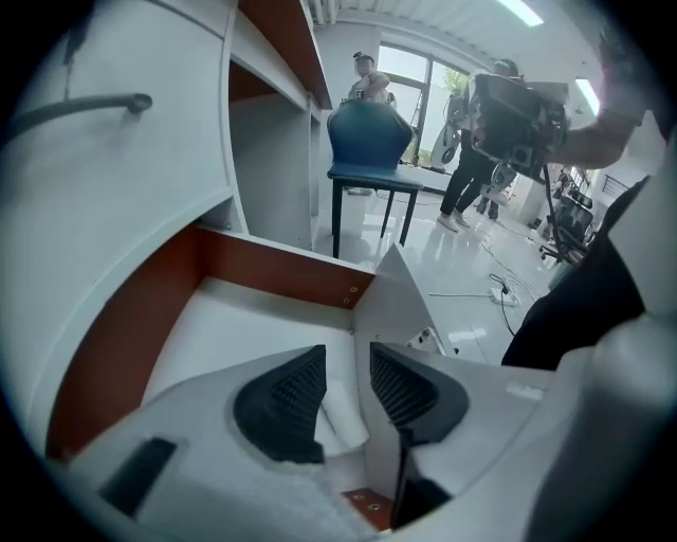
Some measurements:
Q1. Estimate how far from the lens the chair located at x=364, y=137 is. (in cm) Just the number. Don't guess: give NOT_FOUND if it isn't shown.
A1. 72

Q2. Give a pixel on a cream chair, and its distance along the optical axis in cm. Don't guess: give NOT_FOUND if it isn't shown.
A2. NOT_FOUND

